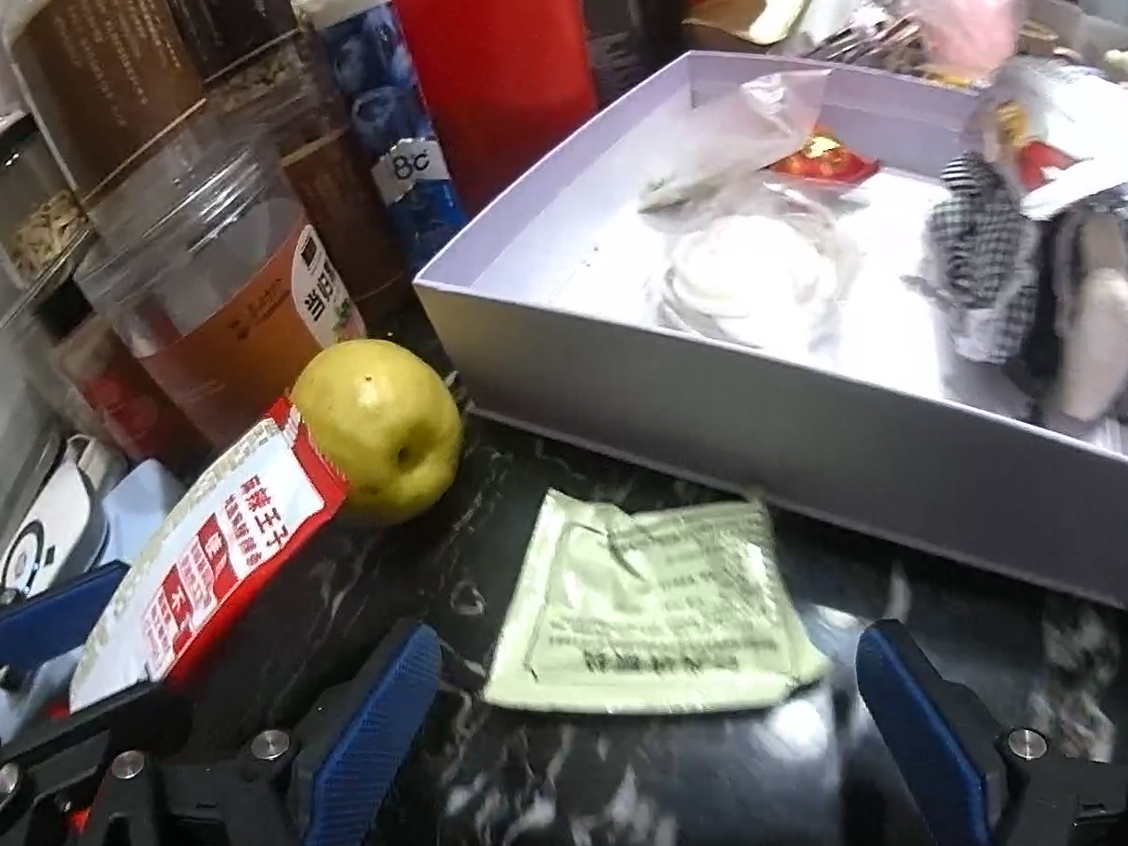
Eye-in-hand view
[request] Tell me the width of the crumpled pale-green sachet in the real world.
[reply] 7.1cm
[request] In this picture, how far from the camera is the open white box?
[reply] 11.7cm
